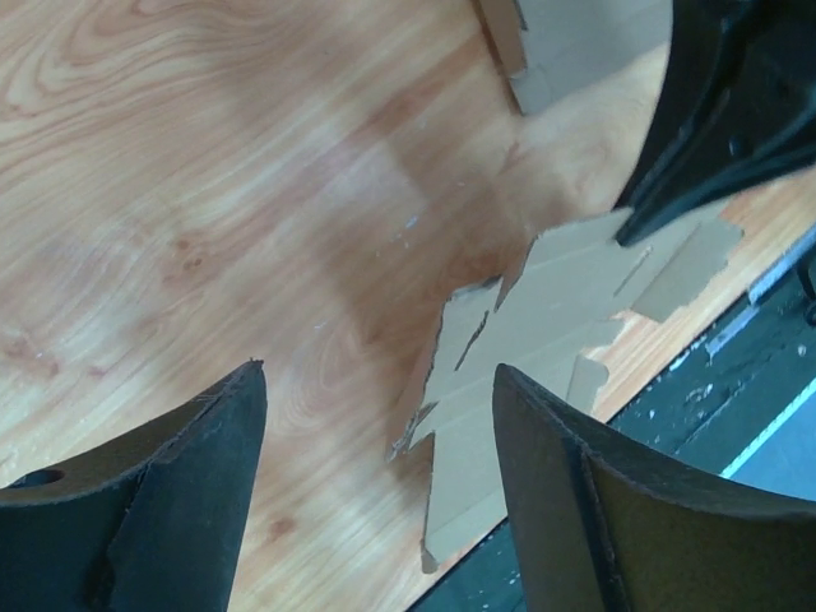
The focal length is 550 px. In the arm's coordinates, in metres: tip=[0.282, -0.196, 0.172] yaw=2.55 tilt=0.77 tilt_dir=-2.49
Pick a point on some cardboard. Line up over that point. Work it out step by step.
Cardboard: pixel (525, 325)
Spot straight below the gripper: (289, 293)
Error right in the image ≈ 0.093 m
Error up in the image ≈ -0.005 m
Image right, in the arm's axes = (cos(yaw), sin(yaw)) = (cos(2.55), sin(2.55)) = (-0.830, 0.558)
Image up, in the arm's axes = (-sin(yaw), cos(yaw)) = (-0.558, -0.830)
Move = error right · image right + error up · image up = 0.093 · (-0.830, 0.558) + (-0.005) · (-0.558, -0.830) = (-0.074, 0.056) m
New position = tip + move = (0.282, -0.196) + (-0.074, 0.056) = (0.208, -0.140) m
Distance to move = √((-0.074)² + 0.056²) = 0.093 m
Lined up before the move (within 0.02 m)? 0.093 ≥ 0.02, so no
